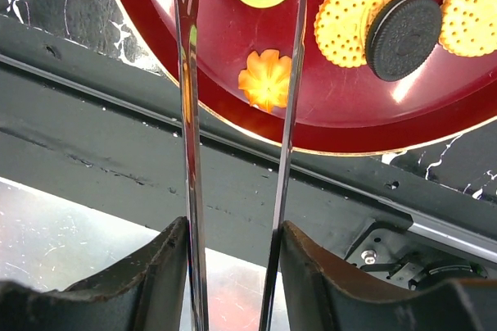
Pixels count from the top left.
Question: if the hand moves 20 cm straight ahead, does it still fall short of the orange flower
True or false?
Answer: false

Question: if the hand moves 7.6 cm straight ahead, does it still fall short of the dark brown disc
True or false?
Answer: true

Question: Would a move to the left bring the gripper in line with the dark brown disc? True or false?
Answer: false

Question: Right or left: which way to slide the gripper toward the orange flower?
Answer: right

